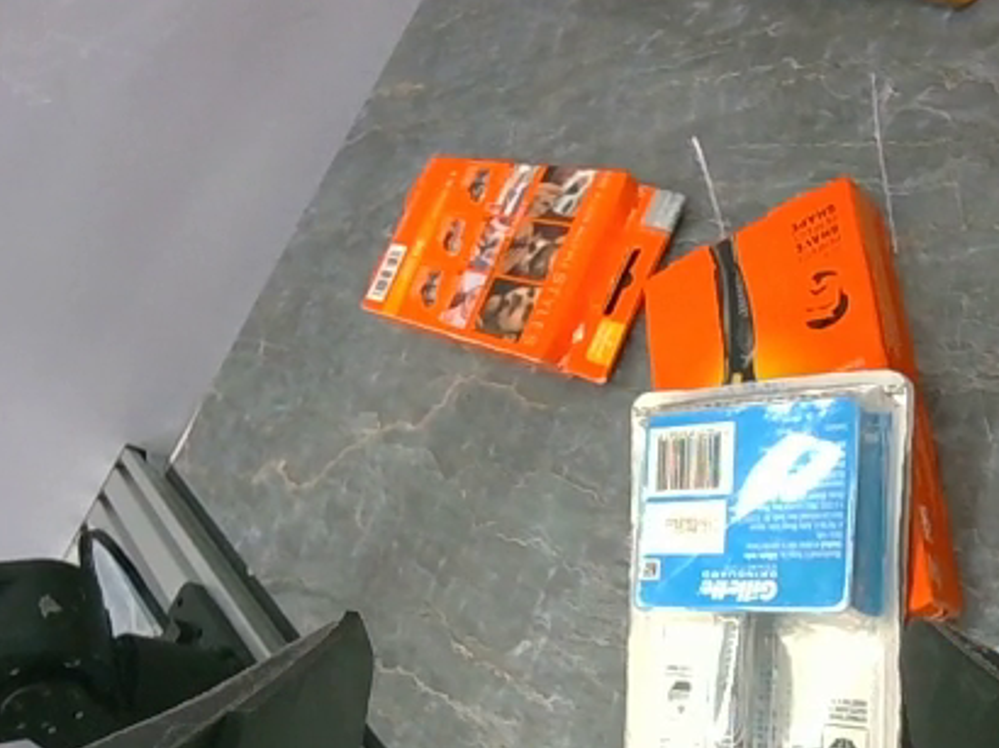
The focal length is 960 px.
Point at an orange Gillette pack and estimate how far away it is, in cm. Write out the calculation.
Position in the image: (512, 259)
Edges: (492, 348), (550, 167)
Span in pixels = sqrt((550 - 492)**2 + (348 - 167)**2) = 190 px
Actual span ~ 9.9 cm
Distance = focal length * actual span / span in pixels = 960 * 9.9 / 190 = 50.0 cm
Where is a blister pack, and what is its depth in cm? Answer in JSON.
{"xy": [761, 734], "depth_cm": 31.6}
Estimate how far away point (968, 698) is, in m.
0.121
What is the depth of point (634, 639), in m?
0.351
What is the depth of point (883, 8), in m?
0.414
